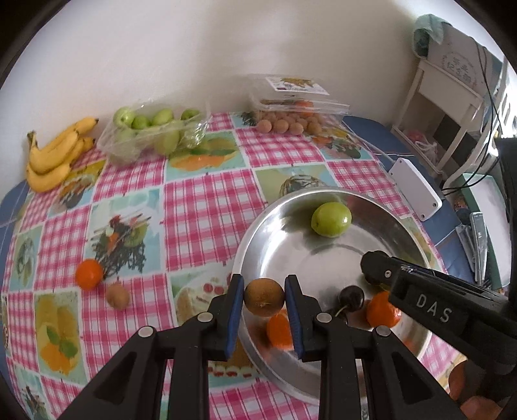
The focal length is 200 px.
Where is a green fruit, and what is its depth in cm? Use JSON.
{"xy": [331, 219], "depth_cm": 20.1}
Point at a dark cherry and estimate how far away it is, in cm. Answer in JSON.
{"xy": [352, 297], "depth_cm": 16.7}
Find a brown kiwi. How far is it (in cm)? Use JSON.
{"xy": [264, 297], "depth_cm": 11.2}
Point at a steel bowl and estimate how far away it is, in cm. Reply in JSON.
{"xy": [255, 232], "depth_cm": 18.2}
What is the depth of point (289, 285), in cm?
11.0
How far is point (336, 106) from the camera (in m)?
0.279
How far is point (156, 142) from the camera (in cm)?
23.7
